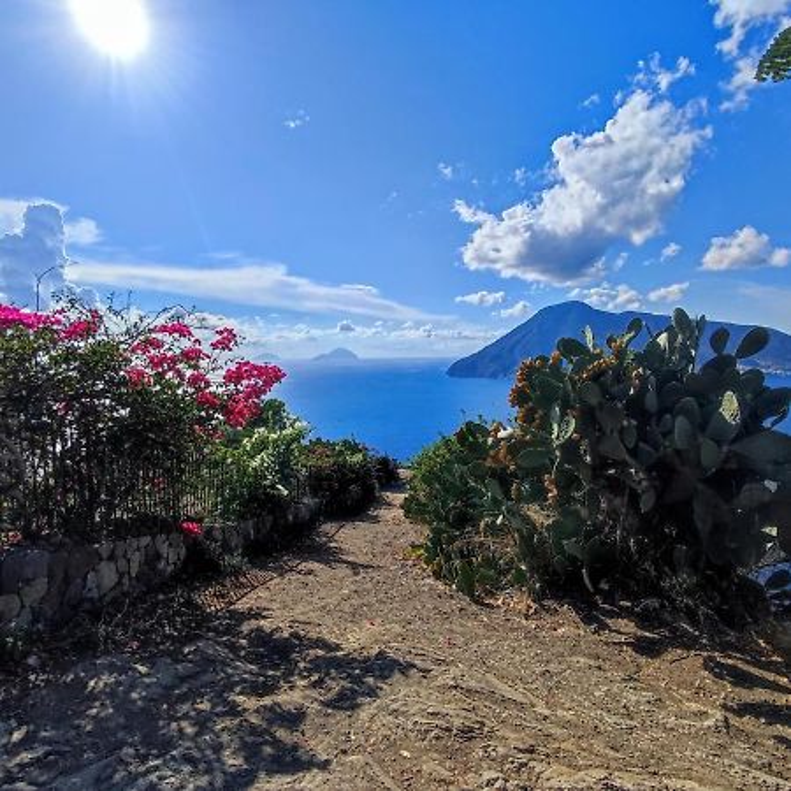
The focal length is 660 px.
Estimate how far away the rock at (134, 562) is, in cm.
566.0
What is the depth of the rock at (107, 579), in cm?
530.1
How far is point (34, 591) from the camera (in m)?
4.605
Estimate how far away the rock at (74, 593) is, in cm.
496.1
